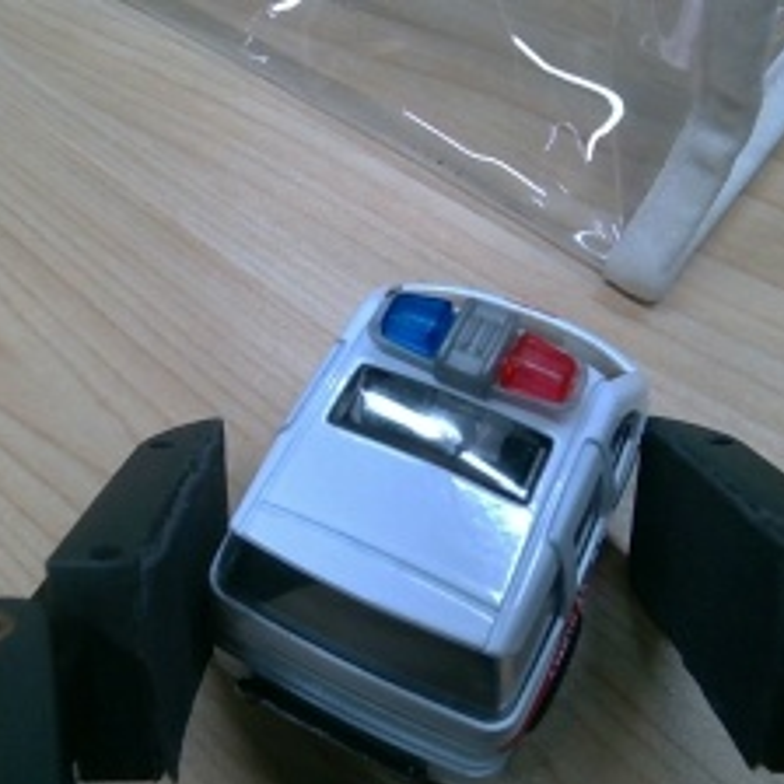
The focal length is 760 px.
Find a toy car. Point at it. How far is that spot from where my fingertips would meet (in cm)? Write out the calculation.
Where the fingertips would meet: pixel (430, 464), depth ≈ 11.2 cm
Toy car: pixel (418, 526), depth ≈ 7.4 cm
Ahead = object depth − fingertip depth = 7.4 − 11.2 = -3.8 cm
Right of the fingertips ≈ -0.4 cm
Down from the fingertips ≈ 0.4 cm
Total distance = √(ahead² + right² + down²) = √((-3.8)² + (-0.4)² + 0.4²) = 3.8 cm
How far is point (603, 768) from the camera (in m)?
0.096
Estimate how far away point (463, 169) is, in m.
0.151
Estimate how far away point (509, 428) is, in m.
0.079
